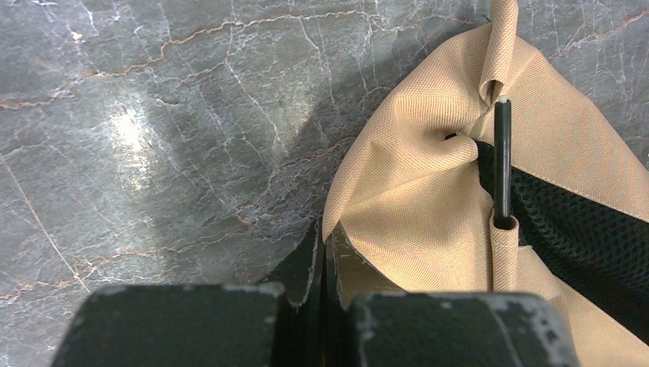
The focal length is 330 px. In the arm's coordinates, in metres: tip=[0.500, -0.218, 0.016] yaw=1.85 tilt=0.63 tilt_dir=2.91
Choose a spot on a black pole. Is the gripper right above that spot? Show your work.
Black pole: at (503, 222)
Spot straight below the gripper: (323, 221)
Offset right in the picture: about 0.071 m
Offset up in the picture: about 0.004 m
Picture right, in the arm's axes = (cos(yaw), sin(yaw)) = (cos(1.85), sin(1.85)) = (-0.276, 0.961)
Picture up, in the arm's axes = (-sin(yaw), cos(yaw)) = (-0.961, -0.276)
Move = offset right * picture right + offset up * picture up = 0.071 * (-0.276, 0.961) + 0.004 * (-0.961, -0.276) = (-0.023, 0.067) m
Target = tip + move = (0.500, -0.218) + (-0.023, 0.067) = (0.477, -0.151) m
Distance to move = sqrt((-0.023)^2 + 0.067^2) = 0.071 m
Lined up (within 0.02 m)? 0.071 >= 0.02, so no
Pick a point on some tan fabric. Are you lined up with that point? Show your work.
Tan fabric: at (409, 202)
Spot straight below the gripper: (323, 221)
Offset right in the picture: about 0.036 m
Offset up in the picture: about 0.009 m
Picture right, in the arm's axes = (cos(yaw), sin(yaw)) = (cos(1.85), sin(1.85)) = (-0.276, 0.961)
Picture up, in the arm's axes = (-sin(yaw), cos(yaw)) = (-0.961, -0.276)
Move = offset right * picture right + offset up * picture up = 0.036 * (-0.276, 0.961) + 0.009 * (-0.961, -0.276) = (-0.019, 0.032) m
Target = tip + move = (0.500, -0.218) + (-0.019, 0.032) = (0.481, -0.186) m
Distance to move = sqrt((-0.019)^2 + 0.032^2) = 0.037 m
Lined up (within 0.02 m)? 0.037 >= 0.02, so no
